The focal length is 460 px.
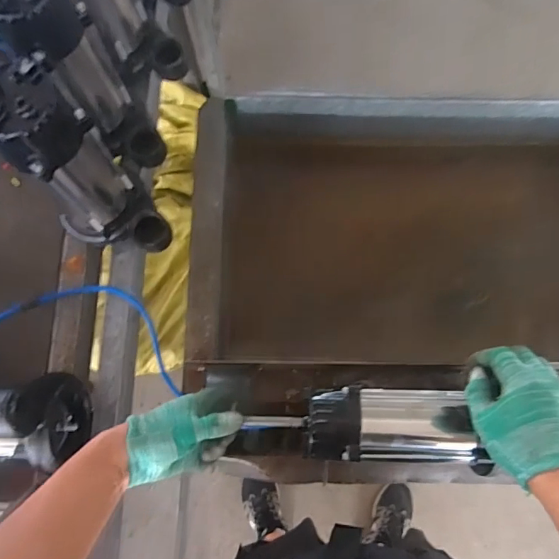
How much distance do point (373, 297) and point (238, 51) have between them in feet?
4.671

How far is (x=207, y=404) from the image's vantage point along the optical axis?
20.57 inches

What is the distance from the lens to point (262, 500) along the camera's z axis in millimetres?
1188

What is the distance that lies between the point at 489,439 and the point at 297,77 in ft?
6.121

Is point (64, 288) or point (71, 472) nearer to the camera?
point (71, 472)

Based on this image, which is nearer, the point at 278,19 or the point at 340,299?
the point at 340,299

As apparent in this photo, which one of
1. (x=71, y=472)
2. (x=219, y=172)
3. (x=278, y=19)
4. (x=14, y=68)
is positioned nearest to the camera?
(x=71, y=472)

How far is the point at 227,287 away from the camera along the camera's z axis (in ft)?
2.494

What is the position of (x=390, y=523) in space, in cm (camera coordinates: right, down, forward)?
(30.2, 66.1, 113.6)

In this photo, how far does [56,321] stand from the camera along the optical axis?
656mm

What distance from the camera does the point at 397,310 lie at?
32.61 inches

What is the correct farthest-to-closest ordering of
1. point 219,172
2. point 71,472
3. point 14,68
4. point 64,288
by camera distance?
point 219,172 > point 64,288 > point 14,68 > point 71,472

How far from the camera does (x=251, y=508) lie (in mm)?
1195

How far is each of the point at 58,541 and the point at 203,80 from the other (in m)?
1.286

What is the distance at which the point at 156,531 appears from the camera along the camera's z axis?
1240 mm

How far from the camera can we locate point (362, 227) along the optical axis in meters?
0.862

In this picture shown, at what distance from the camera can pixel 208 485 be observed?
4.113 ft

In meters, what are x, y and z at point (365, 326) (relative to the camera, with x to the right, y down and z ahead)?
(0.158, 0.091, 0.822)

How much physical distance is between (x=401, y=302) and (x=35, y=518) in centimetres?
65.5

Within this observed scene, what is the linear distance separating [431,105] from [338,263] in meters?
0.295

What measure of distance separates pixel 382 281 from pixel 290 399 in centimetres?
33.8

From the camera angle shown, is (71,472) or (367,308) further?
(367,308)

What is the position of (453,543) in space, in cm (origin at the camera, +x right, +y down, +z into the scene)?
(52.4, 79.1, 124.5)
